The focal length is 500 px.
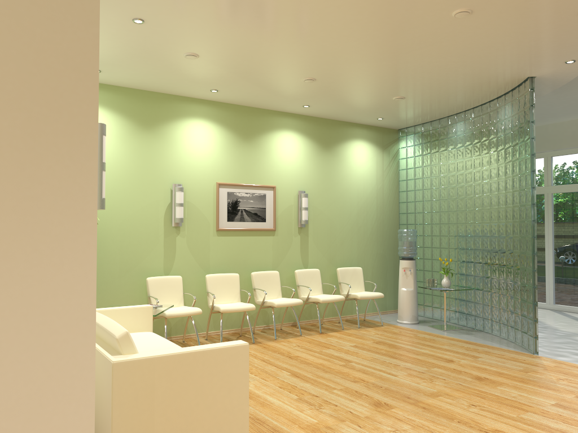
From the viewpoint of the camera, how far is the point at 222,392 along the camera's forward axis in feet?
10.3

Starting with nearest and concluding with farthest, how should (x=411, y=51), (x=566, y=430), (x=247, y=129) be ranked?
(x=566, y=430)
(x=411, y=51)
(x=247, y=129)

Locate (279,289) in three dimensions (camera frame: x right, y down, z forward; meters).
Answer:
(-0.14, 1.09, 7.47)

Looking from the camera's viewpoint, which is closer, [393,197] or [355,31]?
[355,31]

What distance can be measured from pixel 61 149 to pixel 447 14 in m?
3.48

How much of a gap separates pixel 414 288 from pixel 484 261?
1.20m

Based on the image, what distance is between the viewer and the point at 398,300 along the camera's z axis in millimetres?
8102

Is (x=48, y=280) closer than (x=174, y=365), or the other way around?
(x=48, y=280)

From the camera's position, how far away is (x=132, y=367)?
2851 millimetres

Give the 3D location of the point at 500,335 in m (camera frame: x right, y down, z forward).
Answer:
(2.93, 1.65, 6.93)

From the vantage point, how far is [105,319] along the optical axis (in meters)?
3.33

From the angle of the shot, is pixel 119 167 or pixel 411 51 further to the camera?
pixel 119 167

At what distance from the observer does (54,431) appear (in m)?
2.24

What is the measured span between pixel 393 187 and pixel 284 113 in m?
2.58

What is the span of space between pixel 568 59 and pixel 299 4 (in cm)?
324

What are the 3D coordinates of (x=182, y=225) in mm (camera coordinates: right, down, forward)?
(-1465, 128, 6892)

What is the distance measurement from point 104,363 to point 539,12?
14.3ft

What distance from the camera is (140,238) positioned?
6.57m

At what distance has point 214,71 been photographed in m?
5.89

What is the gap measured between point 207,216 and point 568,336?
5.36 meters

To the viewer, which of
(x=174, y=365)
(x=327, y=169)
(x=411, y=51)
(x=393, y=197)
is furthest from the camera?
(x=393, y=197)

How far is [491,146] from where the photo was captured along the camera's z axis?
23.5 ft

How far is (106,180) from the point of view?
6.36m
